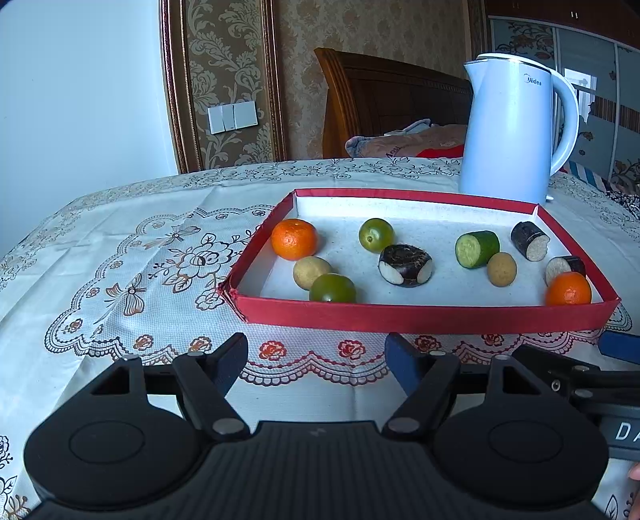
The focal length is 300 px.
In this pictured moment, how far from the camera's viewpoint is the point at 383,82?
120.8cm

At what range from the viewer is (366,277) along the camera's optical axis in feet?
0.82

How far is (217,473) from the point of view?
4.4 centimetres

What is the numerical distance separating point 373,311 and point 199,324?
5.09 inches

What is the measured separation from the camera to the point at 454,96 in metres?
1.72

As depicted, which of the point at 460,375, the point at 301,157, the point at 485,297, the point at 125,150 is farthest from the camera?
the point at 301,157

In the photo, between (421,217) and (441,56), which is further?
(441,56)

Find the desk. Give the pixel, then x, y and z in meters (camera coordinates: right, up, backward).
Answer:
[120,256], at (-0.242, 0.012, -0.314)

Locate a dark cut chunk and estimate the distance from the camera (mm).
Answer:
[405, 265], 224 mm

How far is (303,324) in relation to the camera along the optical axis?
0.656ft

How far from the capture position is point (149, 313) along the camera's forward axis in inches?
8.84

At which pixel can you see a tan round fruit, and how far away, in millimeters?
[311, 272], 227 millimeters

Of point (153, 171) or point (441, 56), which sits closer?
point (153, 171)

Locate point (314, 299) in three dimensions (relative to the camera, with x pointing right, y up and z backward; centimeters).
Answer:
(-0.1, -2.2, -19.9)

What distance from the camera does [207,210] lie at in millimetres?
406

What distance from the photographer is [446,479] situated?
0.137 ft

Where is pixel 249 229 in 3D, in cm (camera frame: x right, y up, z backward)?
(-7.8, 4.3, -34.3)

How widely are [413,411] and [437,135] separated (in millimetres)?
1464

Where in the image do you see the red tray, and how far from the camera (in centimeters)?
(424, 318), 18.0 centimeters

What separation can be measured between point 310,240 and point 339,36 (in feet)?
4.19

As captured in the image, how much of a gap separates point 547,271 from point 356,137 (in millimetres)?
1028
